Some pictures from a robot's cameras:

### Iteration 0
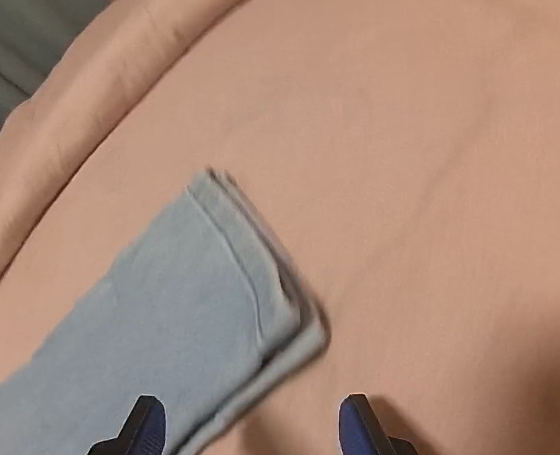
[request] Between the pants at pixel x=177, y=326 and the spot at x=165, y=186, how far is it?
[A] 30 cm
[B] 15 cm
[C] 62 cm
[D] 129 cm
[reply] [B]
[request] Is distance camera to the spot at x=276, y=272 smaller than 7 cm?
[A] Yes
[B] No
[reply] [B]
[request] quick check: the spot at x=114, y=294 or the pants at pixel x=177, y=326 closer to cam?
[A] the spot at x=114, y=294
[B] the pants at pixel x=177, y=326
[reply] [B]
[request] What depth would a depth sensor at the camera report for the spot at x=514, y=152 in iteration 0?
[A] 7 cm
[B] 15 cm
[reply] [B]

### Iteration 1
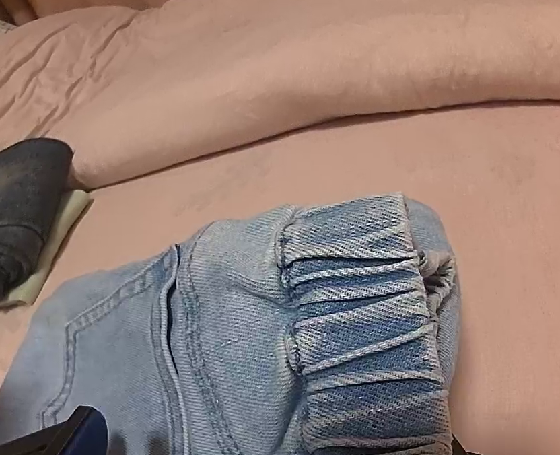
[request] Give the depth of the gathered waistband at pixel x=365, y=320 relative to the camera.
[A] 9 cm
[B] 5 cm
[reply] [A]
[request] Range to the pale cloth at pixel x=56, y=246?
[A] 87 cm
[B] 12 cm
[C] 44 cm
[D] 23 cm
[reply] [C]
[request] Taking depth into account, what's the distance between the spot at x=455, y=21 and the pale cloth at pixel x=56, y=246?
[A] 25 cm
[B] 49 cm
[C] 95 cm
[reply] [B]
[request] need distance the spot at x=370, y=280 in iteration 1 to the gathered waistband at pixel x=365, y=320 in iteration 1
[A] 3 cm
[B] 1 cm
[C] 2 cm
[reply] [B]
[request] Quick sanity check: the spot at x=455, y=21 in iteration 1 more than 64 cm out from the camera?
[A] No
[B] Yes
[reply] [A]
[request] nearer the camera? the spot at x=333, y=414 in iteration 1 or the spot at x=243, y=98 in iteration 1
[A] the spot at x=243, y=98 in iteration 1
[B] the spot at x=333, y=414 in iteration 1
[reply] [B]
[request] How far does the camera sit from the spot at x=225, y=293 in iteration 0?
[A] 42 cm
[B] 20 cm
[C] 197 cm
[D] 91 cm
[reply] [B]
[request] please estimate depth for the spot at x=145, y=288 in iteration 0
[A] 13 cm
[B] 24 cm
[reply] [B]
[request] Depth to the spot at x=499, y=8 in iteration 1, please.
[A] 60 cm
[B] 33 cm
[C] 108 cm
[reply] [B]
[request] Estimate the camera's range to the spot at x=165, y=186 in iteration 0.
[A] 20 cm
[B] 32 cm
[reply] [B]
